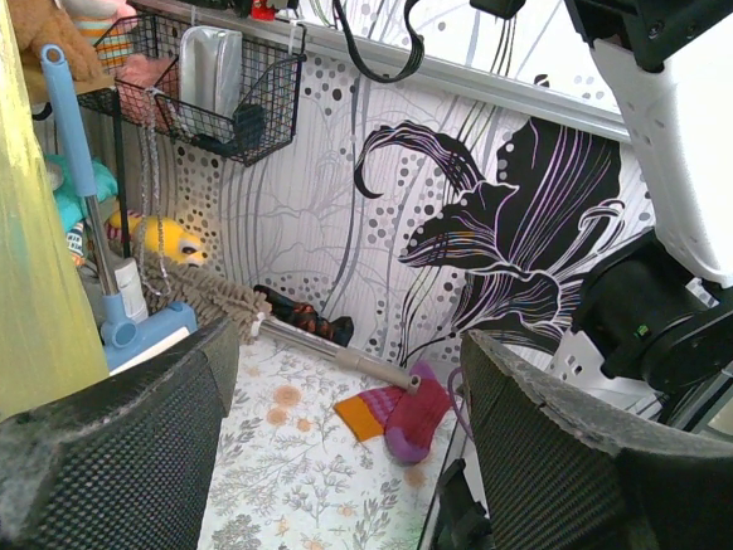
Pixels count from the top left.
Pixel (77, 447) is how far from pixel (153, 529)?
A. 0.020m
B. 0.036m
B. 0.036m
ok so pixel (194, 19) and pixel (119, 443), which one is further away from the camera in this shot
A. pixel (194, 19)
B. pixel (119, 443)
A. pixel (194, 19)
Work out how far pixel (153, 529) is from the camera's viewpoint.
A. 0.221m
B. 0.141m
C. 0.090m
D. 0.057m
C. 0.090m
What's the 3D distance pixel (209, 56) to pixel (101, 538)?
A. 1.479m
B. 0.606m
C. 0.947m
B. 0.606m
Which is farther out, pixel (420, 246) or pixel (209, 56)?
A. pixel (420, 246)
B. pixel (209, 56)
A. pixel (420, 246)
How far would I have to move to get from pixel (420, 246) to pixel (119, 443) in a straight line?
A. 0.350m
B. 0.697m
C. 0.176m
D. 1.389m
B. 0.697m
Judge whether pixel (77, 447) lies more than 0.03m away from the camera.
A. Yes
B. No
A. Yes
